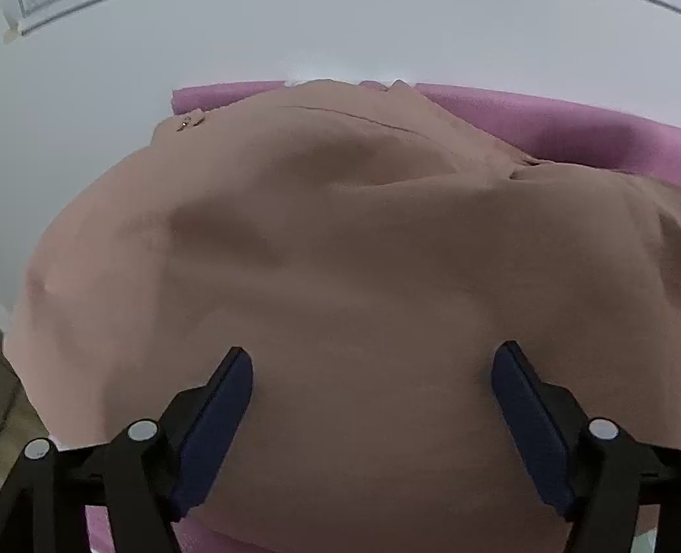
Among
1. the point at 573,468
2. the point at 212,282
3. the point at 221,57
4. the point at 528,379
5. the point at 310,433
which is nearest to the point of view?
the point at 573,468

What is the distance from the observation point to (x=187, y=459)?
77 mm

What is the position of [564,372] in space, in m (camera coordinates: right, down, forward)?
(0.071, 0.032, 0.112)

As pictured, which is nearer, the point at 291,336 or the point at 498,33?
the point at 291,336

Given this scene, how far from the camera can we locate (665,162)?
23.0cm

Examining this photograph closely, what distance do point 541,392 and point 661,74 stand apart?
0.926 ft

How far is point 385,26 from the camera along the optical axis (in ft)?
0.773

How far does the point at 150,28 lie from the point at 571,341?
14.80 inches

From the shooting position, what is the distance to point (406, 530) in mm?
101

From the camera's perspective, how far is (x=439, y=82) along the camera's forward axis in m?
0.256

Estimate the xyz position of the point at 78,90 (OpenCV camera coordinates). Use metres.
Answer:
(-0.286, -0.189, 0.328)

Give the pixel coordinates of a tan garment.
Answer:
(370,256)

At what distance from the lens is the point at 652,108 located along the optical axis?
221 mm

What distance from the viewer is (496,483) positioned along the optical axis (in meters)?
0.101

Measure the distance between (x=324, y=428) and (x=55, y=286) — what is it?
15.3 cm

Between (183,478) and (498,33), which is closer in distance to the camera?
(183,478)

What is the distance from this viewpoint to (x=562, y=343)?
0.382ft

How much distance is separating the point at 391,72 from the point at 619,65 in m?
0.173
